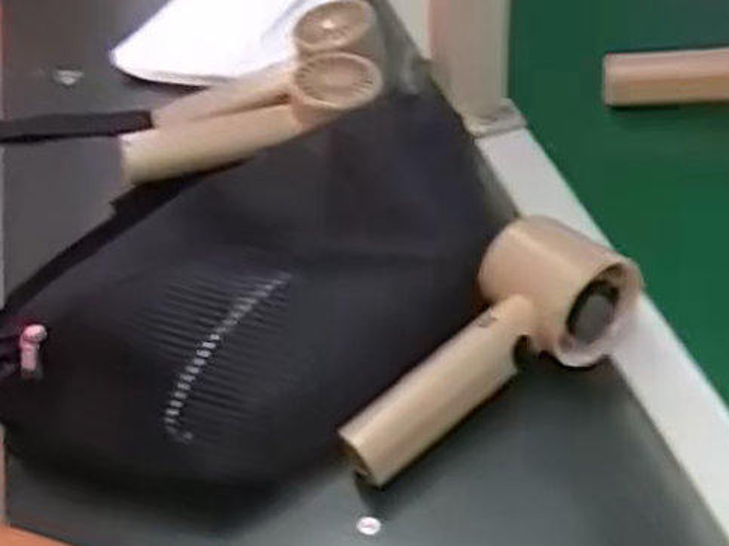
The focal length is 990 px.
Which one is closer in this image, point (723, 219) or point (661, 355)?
point (661, 355)

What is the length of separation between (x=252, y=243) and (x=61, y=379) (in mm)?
112

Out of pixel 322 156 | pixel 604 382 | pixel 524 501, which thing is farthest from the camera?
pixel 322 156

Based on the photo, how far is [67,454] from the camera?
46.4 centimetres

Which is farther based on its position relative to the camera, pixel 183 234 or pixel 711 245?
pixel 711 245

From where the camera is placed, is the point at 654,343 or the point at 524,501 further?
the point at 654,343

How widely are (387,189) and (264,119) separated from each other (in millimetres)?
116

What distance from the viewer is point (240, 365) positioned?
0.463 meters

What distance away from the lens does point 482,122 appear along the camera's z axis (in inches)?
24.22

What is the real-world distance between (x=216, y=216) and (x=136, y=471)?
0.439 ft

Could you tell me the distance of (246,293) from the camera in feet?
1.525

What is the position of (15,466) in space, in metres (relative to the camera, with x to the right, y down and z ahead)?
(-0.165, 0.092, 0.465)

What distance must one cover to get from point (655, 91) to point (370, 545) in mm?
350

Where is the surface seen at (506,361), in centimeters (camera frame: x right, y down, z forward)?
(6.6, 4.1, 46.6)

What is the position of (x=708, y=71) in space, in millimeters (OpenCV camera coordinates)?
(214, -125, 622)

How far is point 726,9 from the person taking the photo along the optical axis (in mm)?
1243

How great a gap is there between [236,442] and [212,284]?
2.96 inches

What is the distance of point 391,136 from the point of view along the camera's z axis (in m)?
0.556

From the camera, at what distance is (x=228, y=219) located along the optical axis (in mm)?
505

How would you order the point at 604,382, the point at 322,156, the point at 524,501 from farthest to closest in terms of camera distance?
the point at 322,156, the point at 604,382, the point at 524,501

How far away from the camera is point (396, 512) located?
1.457ft

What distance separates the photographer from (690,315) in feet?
1.975

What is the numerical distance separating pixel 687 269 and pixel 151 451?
1.071ft
